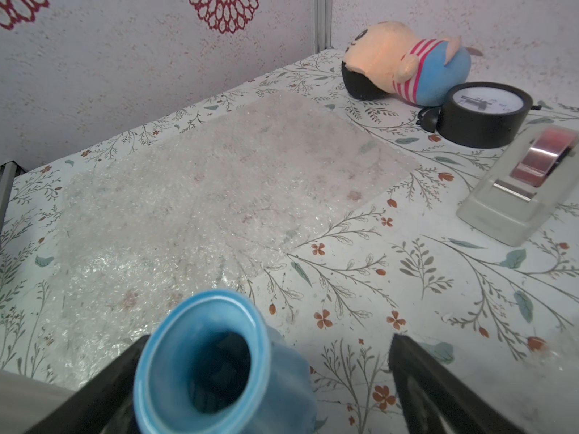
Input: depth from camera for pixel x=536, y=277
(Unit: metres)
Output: The depth is 0.206 metres.
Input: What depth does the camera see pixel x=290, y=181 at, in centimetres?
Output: It's roughly 31.0 centimetres from the lens.
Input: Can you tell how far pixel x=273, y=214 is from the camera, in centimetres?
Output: Looks like 27.4 centimetres.
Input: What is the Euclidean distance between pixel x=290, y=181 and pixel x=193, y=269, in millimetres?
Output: ~151 millimetres
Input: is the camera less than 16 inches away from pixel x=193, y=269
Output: yep
